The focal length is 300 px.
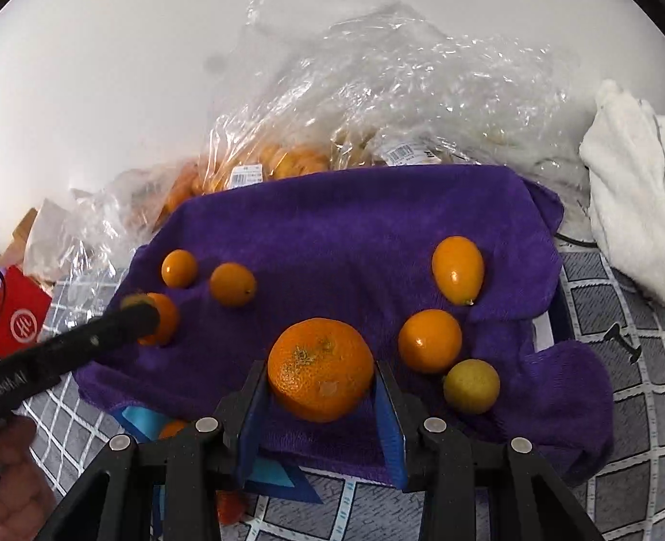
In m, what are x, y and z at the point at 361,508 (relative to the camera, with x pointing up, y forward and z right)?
(-0.110, 0.105, 0.015)

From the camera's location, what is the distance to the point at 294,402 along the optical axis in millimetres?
98

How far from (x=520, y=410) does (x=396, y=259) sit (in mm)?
127

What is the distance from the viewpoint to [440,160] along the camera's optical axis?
0.779 feet

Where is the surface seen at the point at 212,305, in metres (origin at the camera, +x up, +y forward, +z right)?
(-0.026, 0.216, -0.093)

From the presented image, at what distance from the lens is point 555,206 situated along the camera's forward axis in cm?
17.9

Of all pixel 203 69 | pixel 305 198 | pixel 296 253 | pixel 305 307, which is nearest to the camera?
pixel 305 307

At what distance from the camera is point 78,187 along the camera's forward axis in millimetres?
498

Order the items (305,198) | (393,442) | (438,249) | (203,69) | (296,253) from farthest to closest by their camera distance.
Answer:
(203,69)
(305,198)
(296,253)
(438,249)
(393,442)

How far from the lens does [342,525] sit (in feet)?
0.330

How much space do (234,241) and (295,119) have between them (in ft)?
0.528

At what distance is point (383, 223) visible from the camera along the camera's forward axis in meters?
0.231

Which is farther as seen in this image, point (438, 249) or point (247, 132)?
point (247, 132)

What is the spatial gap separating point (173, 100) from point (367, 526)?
1.649 ft

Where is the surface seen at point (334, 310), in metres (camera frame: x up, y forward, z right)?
(-0.025, 0.186, 0.002)

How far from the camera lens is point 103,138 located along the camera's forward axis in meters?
0.391

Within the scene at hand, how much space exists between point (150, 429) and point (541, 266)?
0.269 m

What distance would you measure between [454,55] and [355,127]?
0.445 ft

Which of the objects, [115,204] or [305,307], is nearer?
[305,307]

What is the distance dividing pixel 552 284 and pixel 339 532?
0.162 meters

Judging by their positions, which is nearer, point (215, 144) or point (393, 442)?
point (393, 442)

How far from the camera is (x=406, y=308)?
17.1cm

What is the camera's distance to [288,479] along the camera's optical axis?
0.122m
